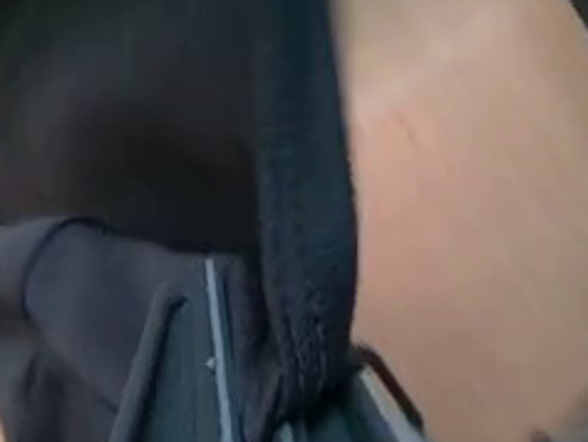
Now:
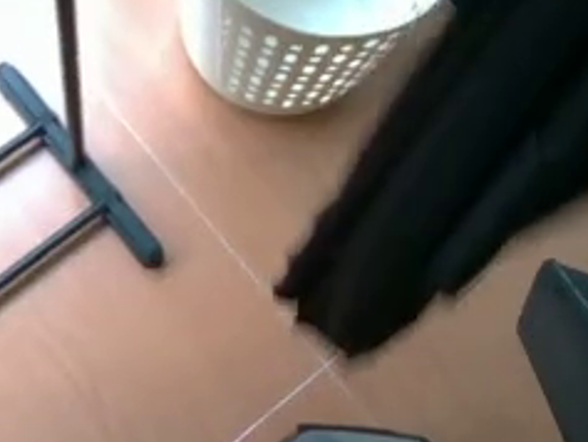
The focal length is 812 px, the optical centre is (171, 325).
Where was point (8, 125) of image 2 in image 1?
out of view
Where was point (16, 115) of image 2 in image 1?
out of view
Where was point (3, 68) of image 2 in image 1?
out of view
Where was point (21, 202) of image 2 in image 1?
out of view
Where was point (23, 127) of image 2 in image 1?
out of view
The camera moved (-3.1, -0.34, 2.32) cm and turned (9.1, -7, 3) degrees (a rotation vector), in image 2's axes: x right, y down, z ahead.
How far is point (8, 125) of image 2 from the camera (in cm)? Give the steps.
Match in image 1: out of view, so can't triangulate
Depth ~ 128.5 cm
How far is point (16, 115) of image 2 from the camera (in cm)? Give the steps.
Match in image 1: out of view, so can't triangulate
Depth ~ 128.9 cm
